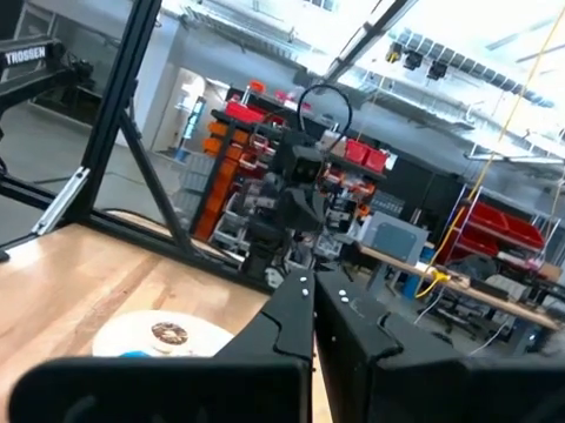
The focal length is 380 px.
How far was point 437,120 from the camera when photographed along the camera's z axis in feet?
15.61

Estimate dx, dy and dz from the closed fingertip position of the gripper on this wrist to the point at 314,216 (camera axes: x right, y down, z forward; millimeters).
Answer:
(37, -11, 431)

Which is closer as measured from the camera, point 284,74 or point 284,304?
point 284,304

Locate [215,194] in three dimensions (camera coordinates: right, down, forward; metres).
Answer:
(-0.437, -0.111, 2.487)

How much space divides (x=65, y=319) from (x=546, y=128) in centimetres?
521.4

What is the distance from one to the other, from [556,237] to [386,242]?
3.75 m

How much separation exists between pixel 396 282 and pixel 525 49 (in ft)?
8.29

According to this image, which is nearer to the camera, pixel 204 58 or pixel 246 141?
pixel 246 141

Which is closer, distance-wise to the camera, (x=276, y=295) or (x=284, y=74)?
(x=276, y=295)

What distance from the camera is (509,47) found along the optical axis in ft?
12.09

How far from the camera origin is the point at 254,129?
2.42 metres

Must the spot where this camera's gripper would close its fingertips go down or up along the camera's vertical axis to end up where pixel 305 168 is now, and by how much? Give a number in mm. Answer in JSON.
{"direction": "up", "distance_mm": 83}

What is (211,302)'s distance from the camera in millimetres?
626

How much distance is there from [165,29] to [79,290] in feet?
16.48

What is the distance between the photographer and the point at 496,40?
3.64 meters

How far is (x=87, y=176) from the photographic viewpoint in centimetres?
70.3

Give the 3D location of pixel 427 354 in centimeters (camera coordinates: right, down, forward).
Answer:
(2.2, 2.2, 5.8)

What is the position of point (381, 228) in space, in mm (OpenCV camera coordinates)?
(597, 103, 2310)

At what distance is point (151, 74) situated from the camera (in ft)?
15.62

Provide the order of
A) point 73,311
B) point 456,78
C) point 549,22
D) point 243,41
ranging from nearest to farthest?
point 73,311
point 549,22
point 456,78
point 243,41

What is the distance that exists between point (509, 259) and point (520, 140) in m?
1.79

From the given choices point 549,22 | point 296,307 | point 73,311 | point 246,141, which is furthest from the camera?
point 549,22

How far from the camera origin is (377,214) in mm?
2314

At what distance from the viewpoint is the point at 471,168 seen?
15.566 ft

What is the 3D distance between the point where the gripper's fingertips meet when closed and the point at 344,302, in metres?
0.03

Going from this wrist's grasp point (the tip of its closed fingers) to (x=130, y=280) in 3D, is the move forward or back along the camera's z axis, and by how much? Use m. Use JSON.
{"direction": "forward", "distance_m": 0.483}

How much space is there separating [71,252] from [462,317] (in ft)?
12.45
